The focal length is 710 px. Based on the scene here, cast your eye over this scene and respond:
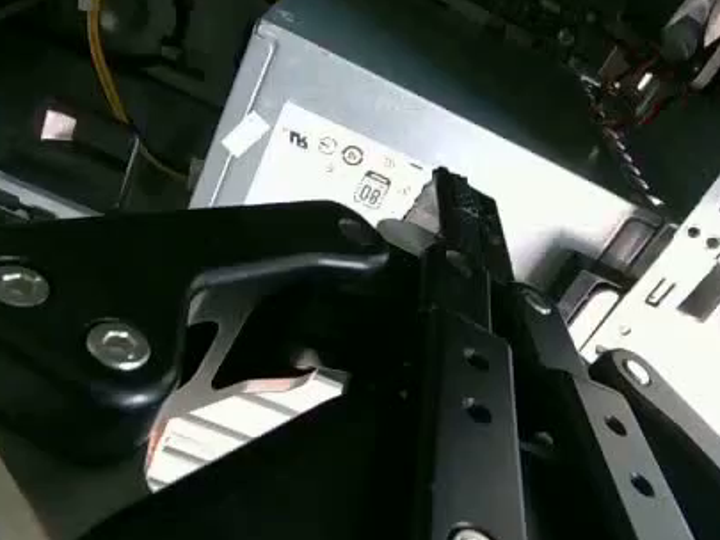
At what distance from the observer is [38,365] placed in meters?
0.072

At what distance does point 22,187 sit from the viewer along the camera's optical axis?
22.6 cm

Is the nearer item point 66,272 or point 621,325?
point 66,272

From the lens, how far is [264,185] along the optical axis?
228mm

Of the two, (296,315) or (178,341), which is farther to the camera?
(296,315)

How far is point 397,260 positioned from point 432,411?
47 mm

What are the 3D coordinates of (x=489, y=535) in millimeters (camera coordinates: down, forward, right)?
(26, 68, 13)

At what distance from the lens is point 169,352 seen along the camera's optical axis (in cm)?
8.0

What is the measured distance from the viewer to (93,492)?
74 mm

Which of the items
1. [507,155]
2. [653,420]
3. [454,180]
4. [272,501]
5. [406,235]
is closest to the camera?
[272,501]

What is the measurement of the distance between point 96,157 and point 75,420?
0.583 ft

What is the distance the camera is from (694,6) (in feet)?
0.781

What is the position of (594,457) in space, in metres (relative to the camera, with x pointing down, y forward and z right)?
(0.023, 0.086, 0.029)

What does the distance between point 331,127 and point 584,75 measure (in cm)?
18.2

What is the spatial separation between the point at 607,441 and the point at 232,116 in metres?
0.161

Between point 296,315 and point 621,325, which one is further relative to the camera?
point 621,325

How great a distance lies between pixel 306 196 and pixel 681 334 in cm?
30.6

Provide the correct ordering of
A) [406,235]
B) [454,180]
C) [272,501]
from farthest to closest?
[454,180] → [406,235] → [272,501]

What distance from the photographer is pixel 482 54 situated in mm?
295

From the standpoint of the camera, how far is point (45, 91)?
1.021ft

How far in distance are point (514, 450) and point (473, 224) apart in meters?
0.073

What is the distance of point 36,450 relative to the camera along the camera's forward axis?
0.248 feet

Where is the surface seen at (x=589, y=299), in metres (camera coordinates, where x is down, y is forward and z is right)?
(0.010, 0.226, 0.075)
